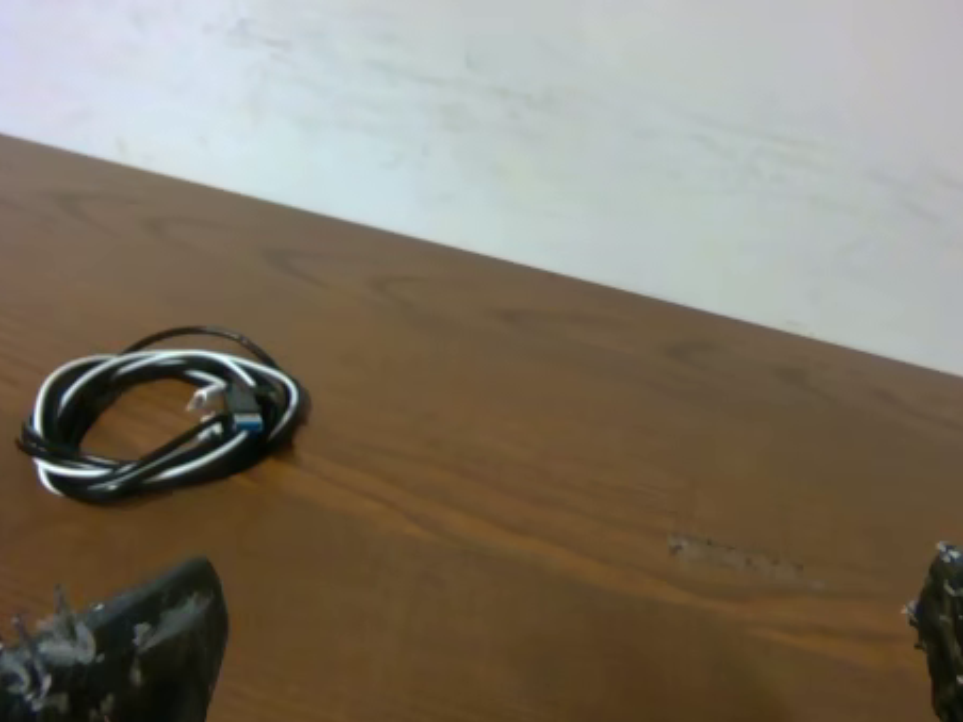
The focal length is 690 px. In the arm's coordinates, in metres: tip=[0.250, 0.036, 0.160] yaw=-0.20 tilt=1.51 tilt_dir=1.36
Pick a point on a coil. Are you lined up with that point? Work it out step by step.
Coil: pixel (162, 416)
Where the gripper would land, going straight down: below the image
Error right in the image ≈ -0.194 m
Error up in the image ≈ 0.249 m
Image right, in the arm's axes = (cos(yaw), sin(yaw)) = (cos(-0.20), sin(-0.20)) = (0.980, -0.199)
Image up, in the arm's axes = (-sin(yaw), cos(yaw)) = (0.199, 0.980)
Move = error right * image right + error up * image up = -0.194 * (0.980, -0.199) + 0.249 * (0.199, 0.980) = (-0.141, 0.283) m
Goal = tip + move = (0.250, 0.036) + (-0.141, 0.283) = (0.109, 0.319) m
Length of the move = sqrt((-0.141)^2 + 0.283^2) = 0.316 m
Lined up (within 0.02 m)? 0.316 >= 0.02, so no
